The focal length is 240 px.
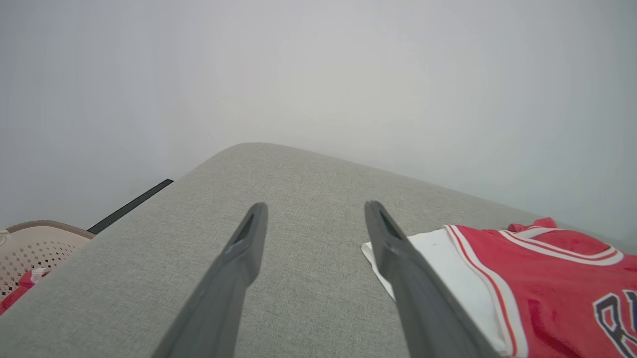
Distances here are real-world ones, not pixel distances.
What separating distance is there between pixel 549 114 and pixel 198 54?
2.708ft

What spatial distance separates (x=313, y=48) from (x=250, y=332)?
53.6 cm

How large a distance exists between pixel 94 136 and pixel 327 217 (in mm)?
648

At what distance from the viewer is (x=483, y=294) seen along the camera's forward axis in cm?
24.3

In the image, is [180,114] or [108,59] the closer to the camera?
[108,59]

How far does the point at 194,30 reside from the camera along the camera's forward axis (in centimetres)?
58.4

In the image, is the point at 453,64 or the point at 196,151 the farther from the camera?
the point at 196,151

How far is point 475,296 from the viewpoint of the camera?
0.240 metres

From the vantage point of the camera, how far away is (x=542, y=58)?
46.5cm

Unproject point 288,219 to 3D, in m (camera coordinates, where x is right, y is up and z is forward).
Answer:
(-0.035, -0.058, 0.306)

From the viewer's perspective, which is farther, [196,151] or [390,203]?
[196,151]

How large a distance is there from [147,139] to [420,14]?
0.811 metres

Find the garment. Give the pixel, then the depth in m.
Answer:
(547, 278), 0.240 m

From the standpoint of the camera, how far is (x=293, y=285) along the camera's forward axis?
229 mm

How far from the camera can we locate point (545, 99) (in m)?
0.495

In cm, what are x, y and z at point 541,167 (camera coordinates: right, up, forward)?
(53.0, 1.2, 55.7)

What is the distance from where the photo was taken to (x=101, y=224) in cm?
68.7

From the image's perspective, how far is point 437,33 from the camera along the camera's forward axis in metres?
0.483
